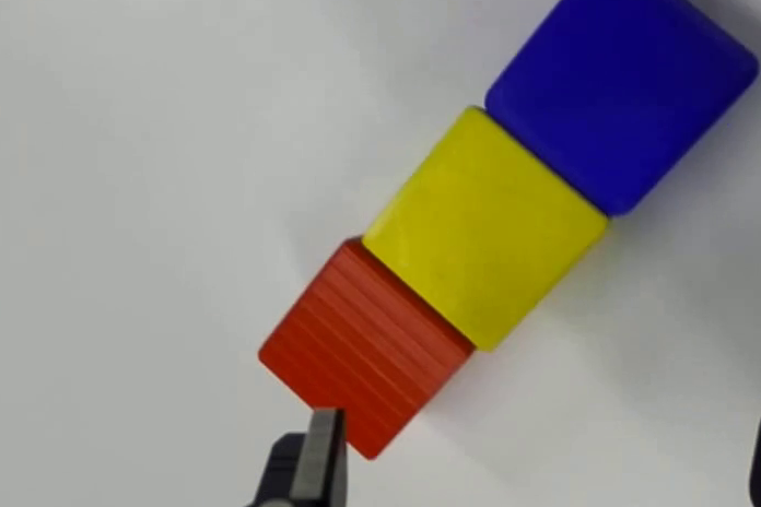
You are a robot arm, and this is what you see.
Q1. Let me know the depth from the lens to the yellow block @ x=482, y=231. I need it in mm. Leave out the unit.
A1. 203

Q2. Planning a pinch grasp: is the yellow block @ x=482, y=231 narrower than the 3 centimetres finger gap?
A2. no

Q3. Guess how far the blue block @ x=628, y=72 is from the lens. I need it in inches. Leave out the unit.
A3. 7.3

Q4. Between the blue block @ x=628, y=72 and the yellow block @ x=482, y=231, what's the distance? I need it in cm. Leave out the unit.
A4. 5.3

